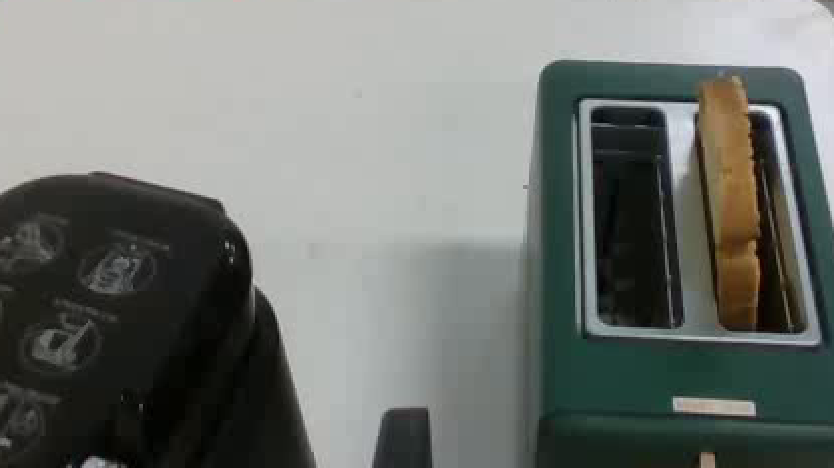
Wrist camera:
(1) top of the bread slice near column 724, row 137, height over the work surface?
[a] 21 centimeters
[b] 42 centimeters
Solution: [a]
